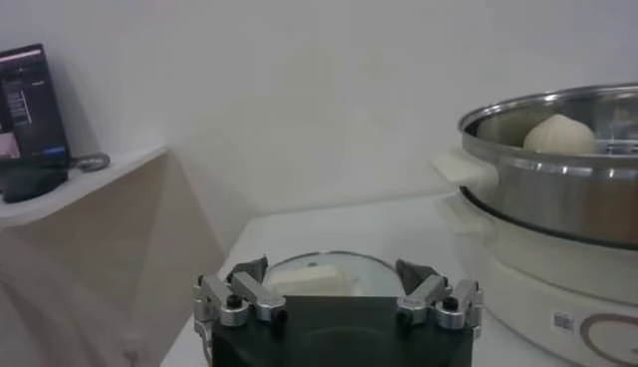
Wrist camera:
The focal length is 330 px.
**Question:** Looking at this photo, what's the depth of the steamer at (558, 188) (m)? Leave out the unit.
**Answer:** 0.259

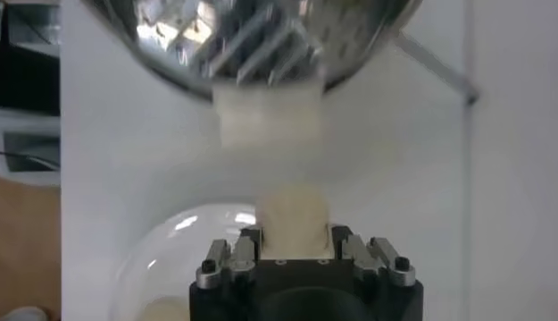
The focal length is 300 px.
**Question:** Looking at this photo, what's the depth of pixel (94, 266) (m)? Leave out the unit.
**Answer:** 0.396

